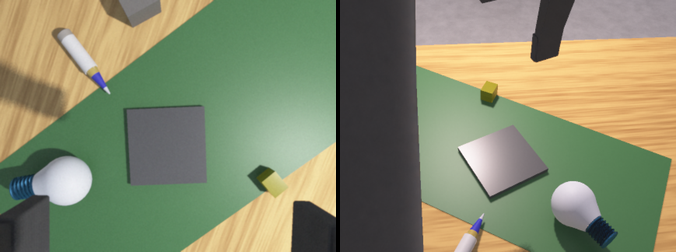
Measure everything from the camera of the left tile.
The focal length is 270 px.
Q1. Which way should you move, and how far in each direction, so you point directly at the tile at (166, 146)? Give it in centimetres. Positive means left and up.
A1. [+0.1, +1.0]

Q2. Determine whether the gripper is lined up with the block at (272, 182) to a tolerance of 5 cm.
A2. No.

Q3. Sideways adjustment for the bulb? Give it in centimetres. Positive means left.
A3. +11.3

